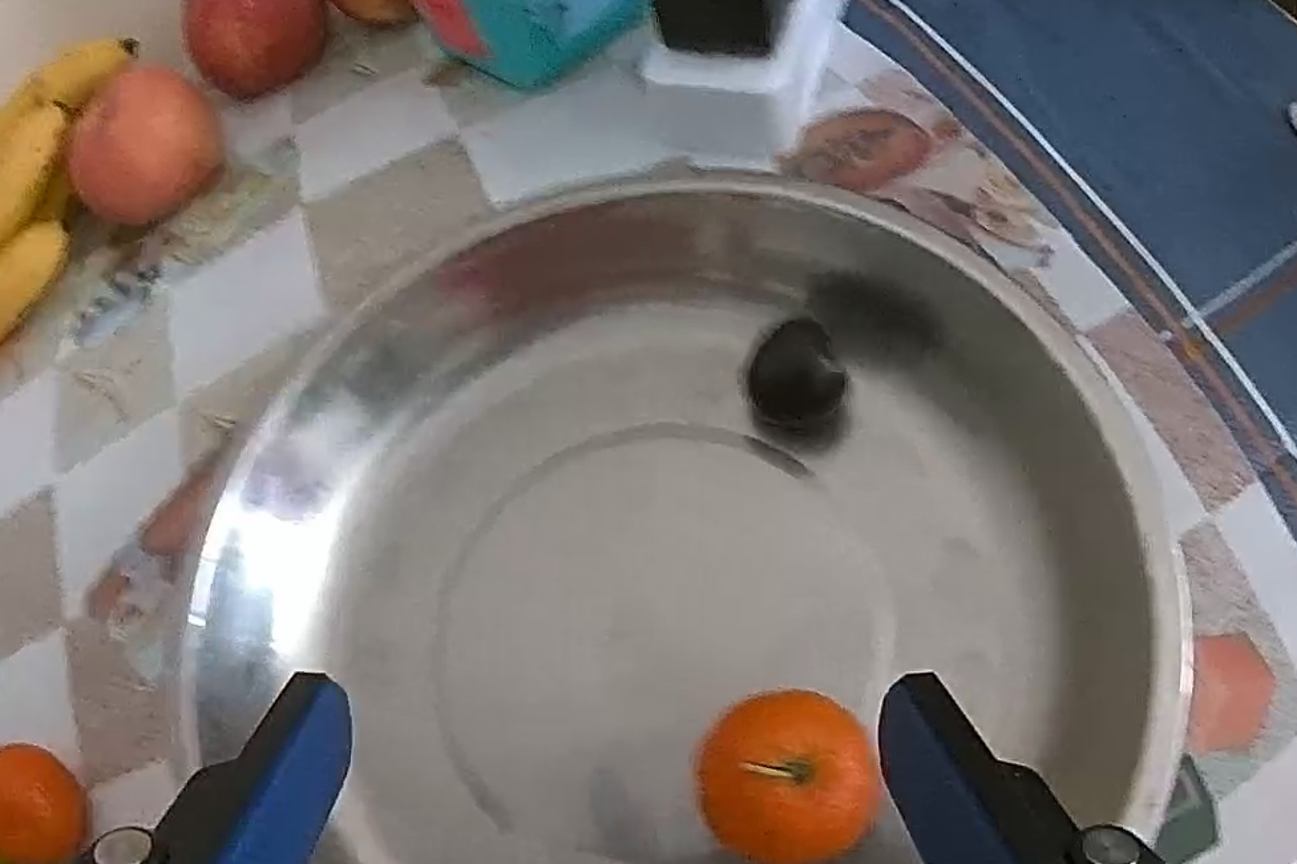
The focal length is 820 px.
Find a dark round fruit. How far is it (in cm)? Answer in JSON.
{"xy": [796, 376], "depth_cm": 18.9}
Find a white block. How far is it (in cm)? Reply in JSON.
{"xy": [728, 100], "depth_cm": 23.0}
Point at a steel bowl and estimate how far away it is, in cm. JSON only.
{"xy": [1079, 407], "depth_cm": 15.5}
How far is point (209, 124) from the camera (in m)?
0.301
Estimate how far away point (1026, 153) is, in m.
0.223
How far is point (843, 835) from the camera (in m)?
0.141
